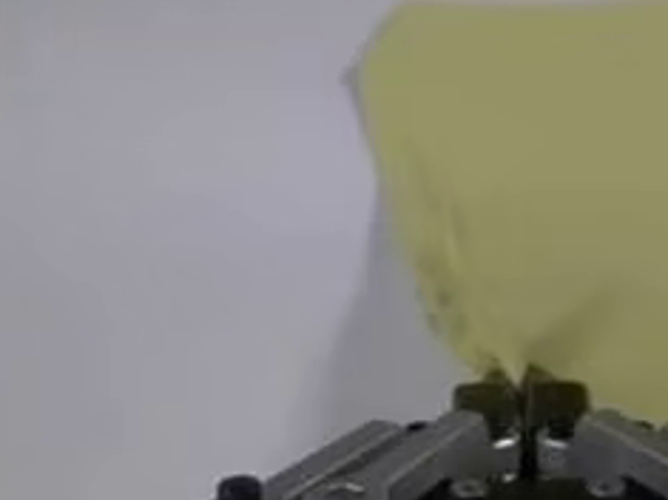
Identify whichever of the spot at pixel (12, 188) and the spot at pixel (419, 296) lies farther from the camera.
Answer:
the spot at pixel (12, 188)
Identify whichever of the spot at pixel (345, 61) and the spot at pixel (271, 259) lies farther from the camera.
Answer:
the spot at pixel (345, 61)
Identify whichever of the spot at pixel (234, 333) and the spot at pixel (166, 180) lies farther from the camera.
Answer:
the spot at pixel (166, 180)
